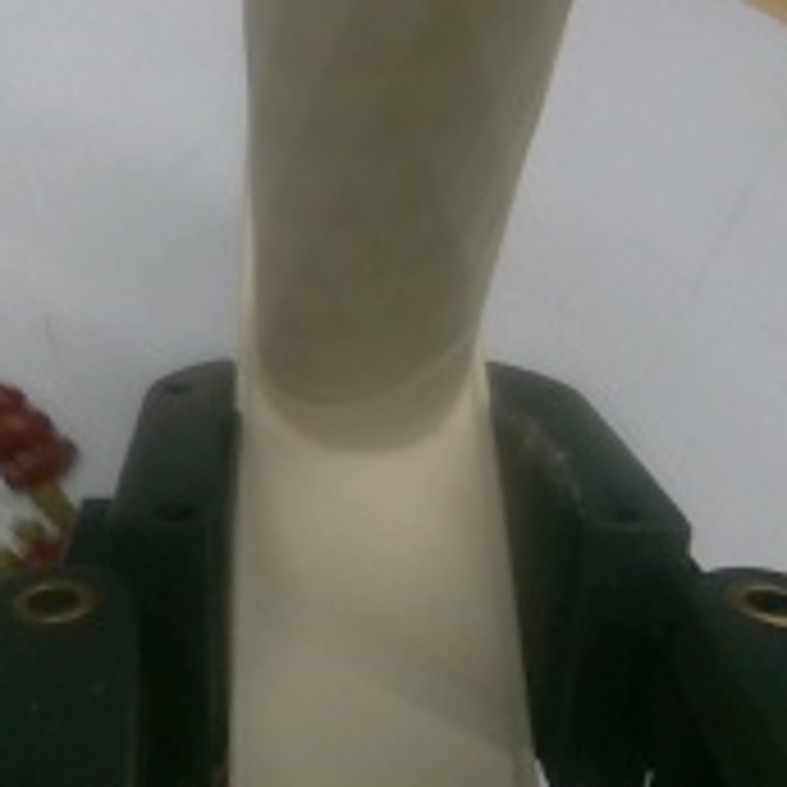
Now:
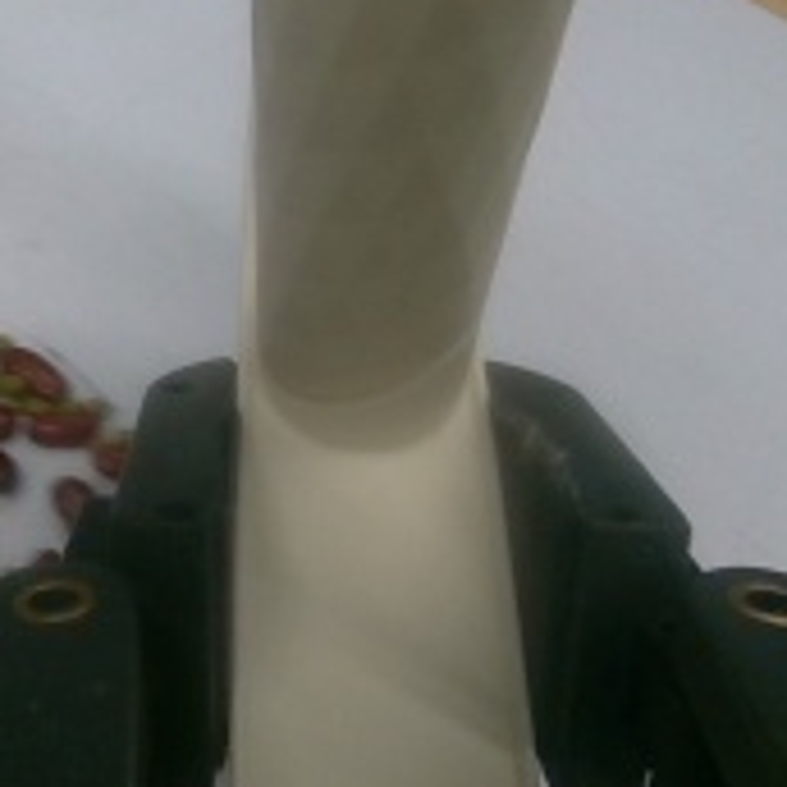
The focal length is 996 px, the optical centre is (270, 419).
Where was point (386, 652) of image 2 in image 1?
moved
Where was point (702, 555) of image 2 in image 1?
hidden
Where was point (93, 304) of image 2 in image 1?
out of view
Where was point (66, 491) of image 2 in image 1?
out of view
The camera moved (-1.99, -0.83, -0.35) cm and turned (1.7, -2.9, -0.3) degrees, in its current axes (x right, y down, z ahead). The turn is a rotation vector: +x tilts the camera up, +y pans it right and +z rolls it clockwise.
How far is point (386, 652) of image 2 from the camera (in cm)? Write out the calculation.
In image 1: it moved, so can't triangulate
Depth by eye ≈ 8.5 cm
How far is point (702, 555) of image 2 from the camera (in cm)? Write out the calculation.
In image 1: hidden, so can't triangulate
Depth by eye ≈ 21.0 cm
